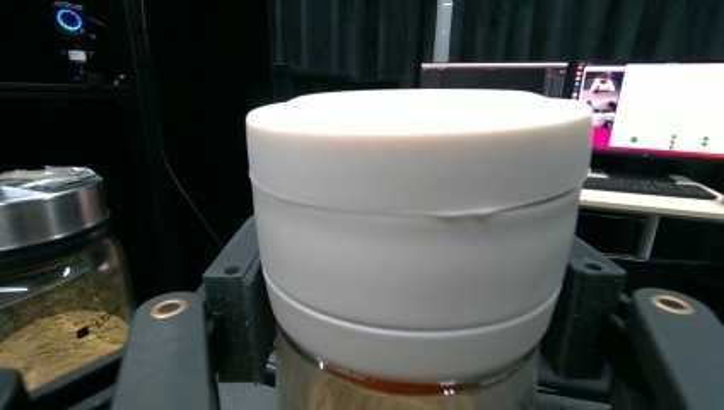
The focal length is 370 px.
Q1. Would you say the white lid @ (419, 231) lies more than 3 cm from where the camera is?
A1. Yes.

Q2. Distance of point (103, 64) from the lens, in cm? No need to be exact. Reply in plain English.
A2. Its depth is about 113 cm.

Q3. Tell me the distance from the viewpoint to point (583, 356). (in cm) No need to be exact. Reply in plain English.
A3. About 8 cm.

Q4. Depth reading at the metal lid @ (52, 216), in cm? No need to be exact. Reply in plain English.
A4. I'd estimate 14 cm.

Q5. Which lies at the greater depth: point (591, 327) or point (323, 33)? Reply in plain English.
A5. I think point (323, 33).

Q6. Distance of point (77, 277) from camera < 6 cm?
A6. No.

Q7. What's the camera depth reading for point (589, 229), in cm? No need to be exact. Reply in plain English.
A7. Roughly 179 cm.

